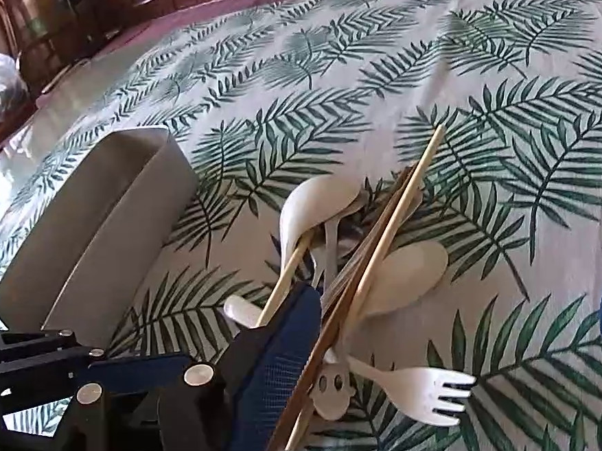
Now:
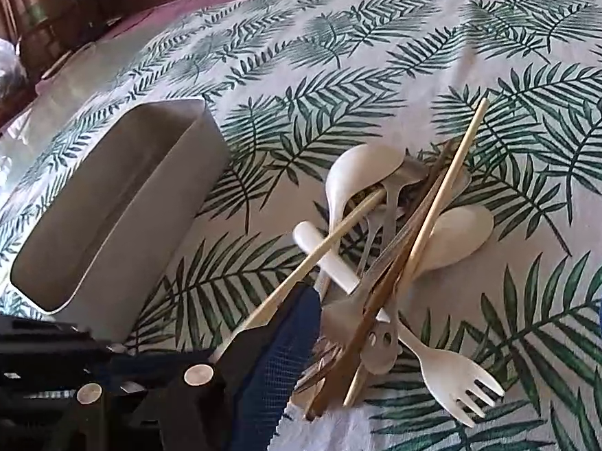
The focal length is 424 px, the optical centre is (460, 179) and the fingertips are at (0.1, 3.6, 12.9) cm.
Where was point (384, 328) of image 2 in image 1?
[334, 370]
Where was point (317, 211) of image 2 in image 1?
[273, 245]
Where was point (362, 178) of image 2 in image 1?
[316, 212]
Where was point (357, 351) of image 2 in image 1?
[305, 393]
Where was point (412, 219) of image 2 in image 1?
[356, 258]
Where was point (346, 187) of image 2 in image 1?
[298, 221]
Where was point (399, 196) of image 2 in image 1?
[344, 233]
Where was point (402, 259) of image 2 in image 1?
[346, 301]
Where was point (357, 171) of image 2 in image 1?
[310, 205]
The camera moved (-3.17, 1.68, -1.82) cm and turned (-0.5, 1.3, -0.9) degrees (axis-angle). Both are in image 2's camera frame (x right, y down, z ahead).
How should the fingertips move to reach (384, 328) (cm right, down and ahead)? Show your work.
In image 1: (334, 370)
Lens distortion: too large to triangulate
Depth by eye: about 18.6 cm
Right of the camera: about -3.5 cm
Down from the camera: about 6.9 cm
Offset = (right, down, depth) - fingertips = (-3.5, 6.9, 18.6) - (0.1, 3.6, 12.9) = (-3.6, 3.3, 5.7) cm
Between the fingers? no
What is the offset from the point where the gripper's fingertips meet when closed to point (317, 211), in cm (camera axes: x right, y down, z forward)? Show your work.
In image 1: (273, 245)
Lens distortion: too large to triangulate
Depth by eye: about 26.2 cm
Right of the camera: about -9.2 cm
Down from the camera: about 2.1 cm
Offset = (right, down, depth) - fingertips = (-9.2, 2.1, 26.2) - (0.1, 3.6, 12.9) = (-9.3, -1.5, 13.3) cm
Between the fingers? no
